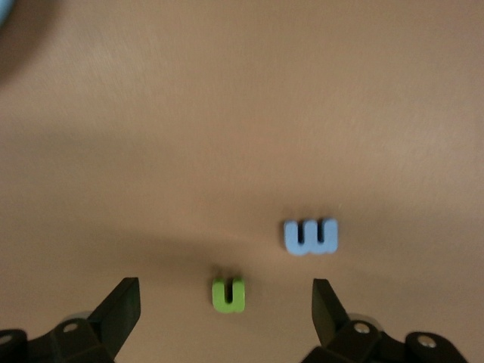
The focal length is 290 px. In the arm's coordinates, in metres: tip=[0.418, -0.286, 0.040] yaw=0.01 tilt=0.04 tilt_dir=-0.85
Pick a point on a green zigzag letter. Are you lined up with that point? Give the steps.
Green zigzag letter: at (224, 306)
Going straight down, the gripper lands at: (228, 262)
Gap right in the image ≈ -0.003 m
Gap up in the image ≈ -0.030 m
Image right, in the arm's axes = (cos(yaw), sin(yaw)) = (cos(0.01), sin(0.01)) = (1.000, 0.010)
Image up, in the arm's axes = (-sin(yaw), cos(yaw)) = (-0.010, 1.000)
Move = gap right × image right + gap up × image up = -0.003 × (1.000, 0.010) + (-0.030) × (-0.010, 1.000) = (-0.003, -0.030) m
Target = tip + move = (0.418, -0.286) + (-0.003, -0.030) = (0.415, -0.316) m
Length of the move = √((-0.003)² + (-0.030)²) = 0.030 m
Lined up (within 0.02 m)? 0.030 ≥ 0.02, so no
